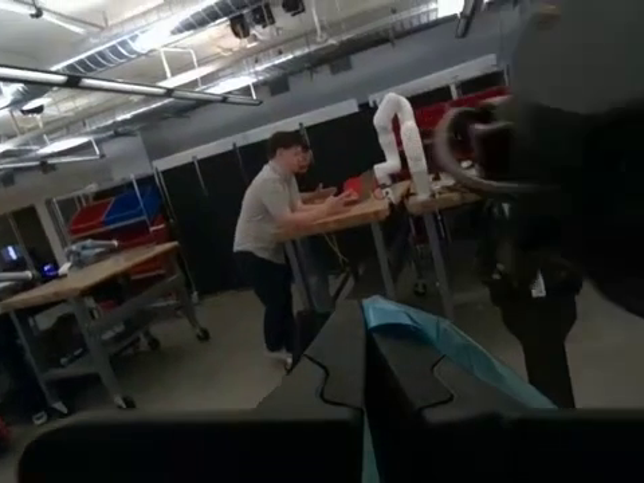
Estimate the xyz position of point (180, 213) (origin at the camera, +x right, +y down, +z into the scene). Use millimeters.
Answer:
(-1639, -318, 5060)

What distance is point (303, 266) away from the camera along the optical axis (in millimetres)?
2853

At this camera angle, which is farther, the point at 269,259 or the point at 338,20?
the point at 338,20

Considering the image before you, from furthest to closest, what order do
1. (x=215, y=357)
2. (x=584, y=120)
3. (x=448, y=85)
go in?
(x=448, y=85) > (x=215, y=357) > (x=584, y=120)

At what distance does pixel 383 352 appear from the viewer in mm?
80

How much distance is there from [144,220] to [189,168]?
2.610 ft

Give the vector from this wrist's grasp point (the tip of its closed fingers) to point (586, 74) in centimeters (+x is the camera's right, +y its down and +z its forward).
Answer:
(6.9, -7.1, 2.0)

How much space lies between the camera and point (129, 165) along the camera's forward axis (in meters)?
5.599

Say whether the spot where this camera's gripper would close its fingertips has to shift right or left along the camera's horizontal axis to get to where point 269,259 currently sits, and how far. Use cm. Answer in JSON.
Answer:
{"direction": "left", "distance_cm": 36.4}

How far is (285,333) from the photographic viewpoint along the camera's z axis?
9.974 ft

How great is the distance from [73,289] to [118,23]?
2446 mm

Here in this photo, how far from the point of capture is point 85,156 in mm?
5586

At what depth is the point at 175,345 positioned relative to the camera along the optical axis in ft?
13.375

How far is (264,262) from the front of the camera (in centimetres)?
292.1

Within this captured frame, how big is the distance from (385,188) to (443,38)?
3143 mm

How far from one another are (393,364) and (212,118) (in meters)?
5.718

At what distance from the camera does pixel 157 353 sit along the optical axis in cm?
400.1

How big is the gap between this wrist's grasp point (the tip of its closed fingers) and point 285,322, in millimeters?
2974

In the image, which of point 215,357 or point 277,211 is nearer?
point 277,211

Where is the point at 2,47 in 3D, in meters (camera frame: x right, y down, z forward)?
(-2.796, -1.695, 3.809)

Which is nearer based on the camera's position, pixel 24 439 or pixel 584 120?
pixel 584 120

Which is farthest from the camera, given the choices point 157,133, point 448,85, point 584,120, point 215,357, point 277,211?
point 157,133

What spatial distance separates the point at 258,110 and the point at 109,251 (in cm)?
240.6

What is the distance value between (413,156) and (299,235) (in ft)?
2.703

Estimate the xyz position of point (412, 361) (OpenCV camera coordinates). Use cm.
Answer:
(1.5, 2.0, 7.2)

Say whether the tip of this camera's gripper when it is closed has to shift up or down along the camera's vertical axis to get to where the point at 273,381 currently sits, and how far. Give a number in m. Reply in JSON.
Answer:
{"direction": "down", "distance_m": 0.928}

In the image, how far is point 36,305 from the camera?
308.2 centimetres
